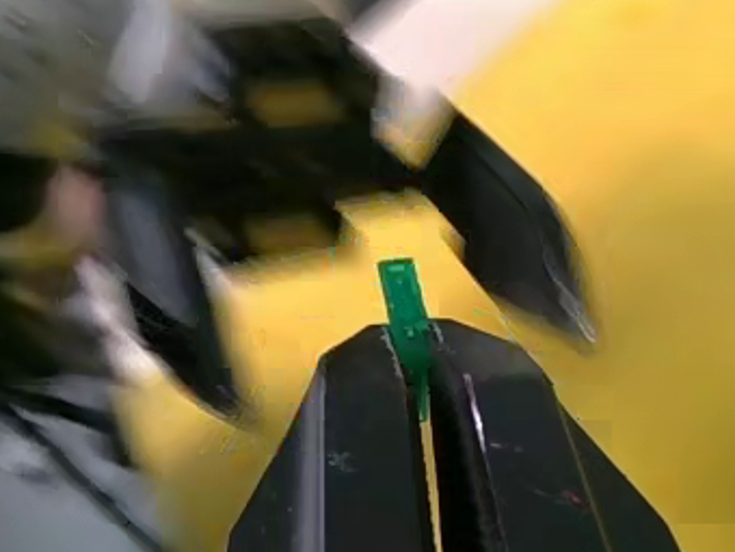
**Measure the straight-line distance from the surface at 256,40 to the surface at 251,265.
Options: 0.03 m | 0.06 m**
0.06 m

**Measure the straight-line distance from the surface at 433,198 to the surface at 3,265.
Options: 0.37 m | 0.19 m**
0.19 m

**Measure the straight-line distance from the surface at 55,228 to the surface at 323,429.
Options: 0.28 m | 0.49 m**
0.28 m

